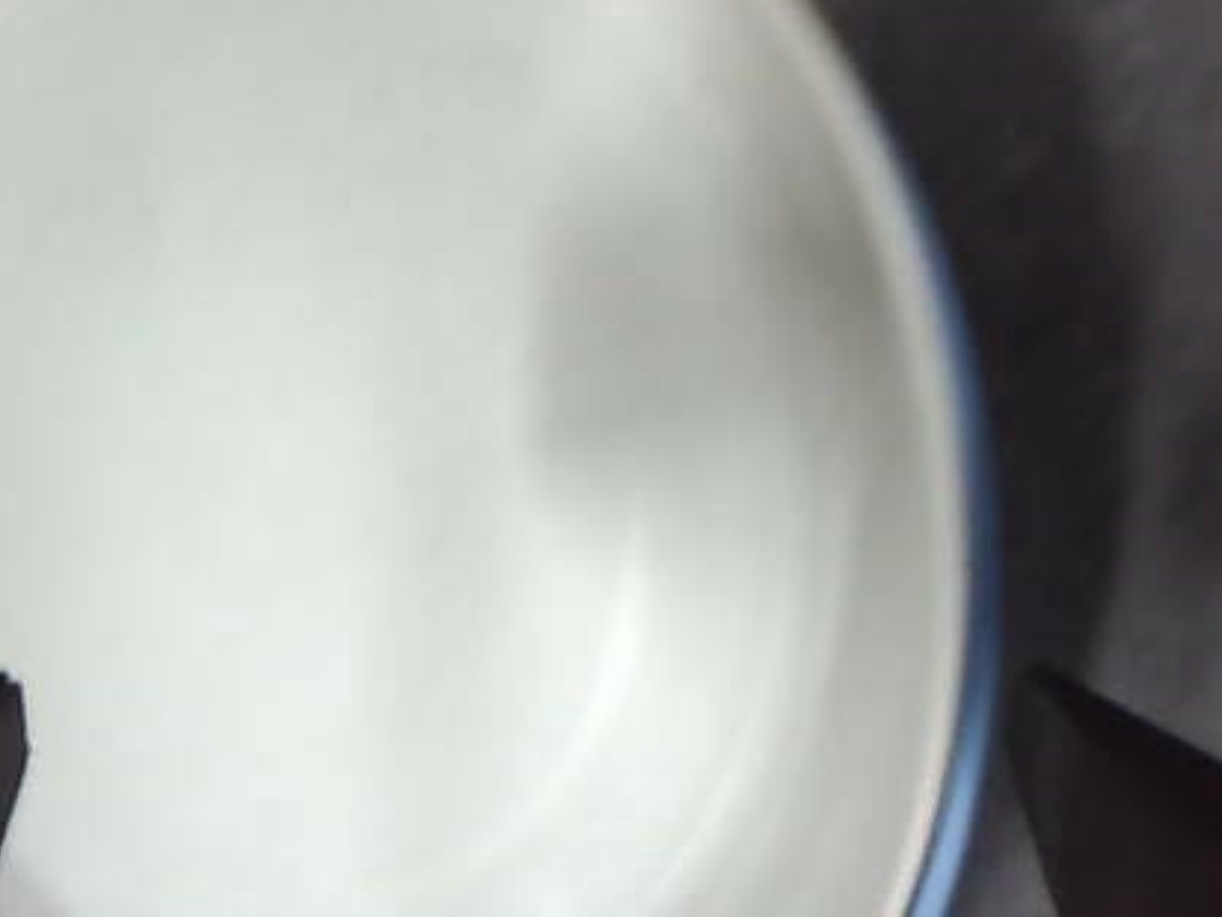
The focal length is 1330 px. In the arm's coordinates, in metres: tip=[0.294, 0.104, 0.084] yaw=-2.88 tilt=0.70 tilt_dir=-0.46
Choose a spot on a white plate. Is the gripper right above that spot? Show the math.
White plate: at (315, 396)
Where the gripper would land: (737, 657)
Gap right in the picture ~ -0.066 m
Gap up in the picture ~ 0.034 m
Picture right, in the arm's axes = (cos(yaw), sin(yaw)) = (cos(-2.88), sin(-2.88)) = (-0.966, -0.259)
Picture up, in the arm's axes = (-sin(yaw), cos(yaw)) = (0.259, -0.966)
Move = gap right * picture right + gap up * picture up = -0.066 * (-0.966, -0.259) + 0.034 * (0.259, -0.966) = (0.073, -0.016) m
Goal = tip + move = (0.294, 0.104) + (0.073, -0.016) = (0.367, 0.088) m
Length of the move = sqrt(0.073**2 + (-0.016)**2) = 0.075 m
Lined up (within 0.02 m)? 0.075 >= 0.02, so no
